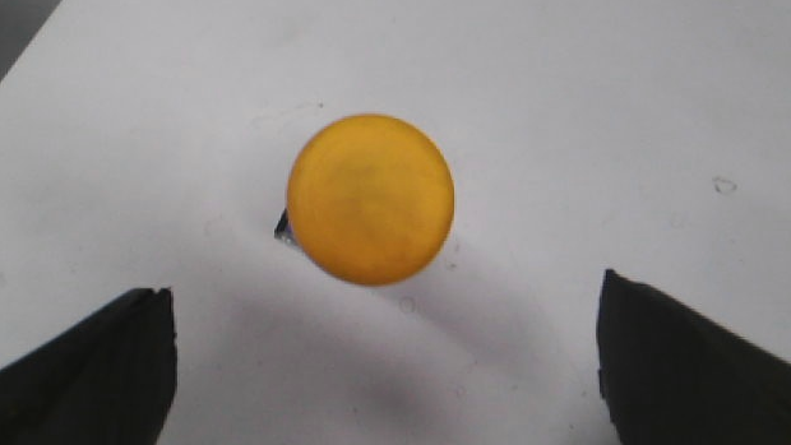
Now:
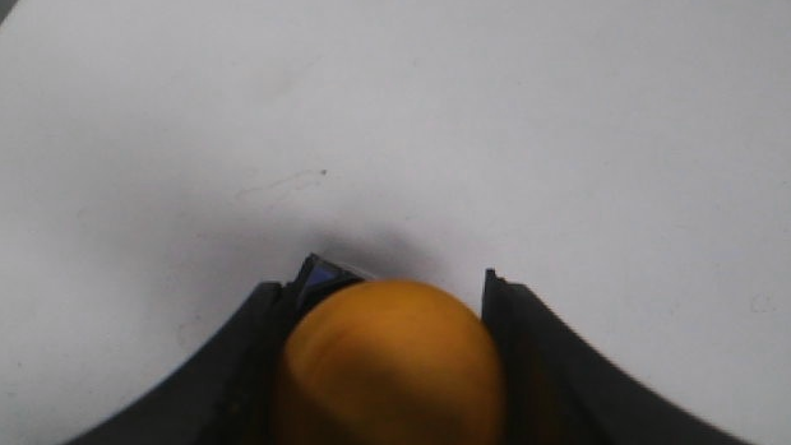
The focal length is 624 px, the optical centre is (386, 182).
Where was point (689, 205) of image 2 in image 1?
[620, 136]
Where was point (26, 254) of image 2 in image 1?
[86, 163]
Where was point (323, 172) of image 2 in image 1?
[320, 105]
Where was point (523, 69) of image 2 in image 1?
[482, 26]
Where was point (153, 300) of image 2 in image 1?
[185, 201]
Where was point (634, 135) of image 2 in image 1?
[574, 80]
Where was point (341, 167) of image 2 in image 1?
[335, 101]
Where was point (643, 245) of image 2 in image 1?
[582, 167]
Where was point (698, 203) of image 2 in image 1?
[627, 134]
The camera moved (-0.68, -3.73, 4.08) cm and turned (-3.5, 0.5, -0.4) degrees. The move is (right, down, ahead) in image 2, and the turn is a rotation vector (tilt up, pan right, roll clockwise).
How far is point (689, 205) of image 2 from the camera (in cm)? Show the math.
Match in image 1: (620, 136)
Lens distortion: small
Corrected for the turn = (620, 136) rotated by (3.5, -0.5, 0.4) degrees = (616, 99)
Shift in y = 99 - 205 = -106 px
Pixels from centre = 99 - 182 = -83 px
Depth = (focal length × move down - pixels from centre × move ahead) / shift = (624 × (-3.73) - (-83) × 4.08) / (-106) = (-2327.52 - (-338.64)) / (-106) = -1988.88 / (-106) = 18.8 cm
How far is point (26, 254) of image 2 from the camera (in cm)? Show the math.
Match in image 1: (86, 163)
Lens distortion: small
Corrected for the turn = (86, 163) rotated by (3.5, -0.5, 0.4) degrees = (78, 122)
Shift in y = 122 - 254 = -132 px
Pixels from centre = 122 - 182 = -60 px
Depth = (focal length × move down - pixels from centre × move ahead) / shift = (624 × (-3.73) - (-60) × 4.08) / (-132) = (-2327.52 - (-244.8)) / (-132) = -2082.72 / (-132) = 15.8 cm
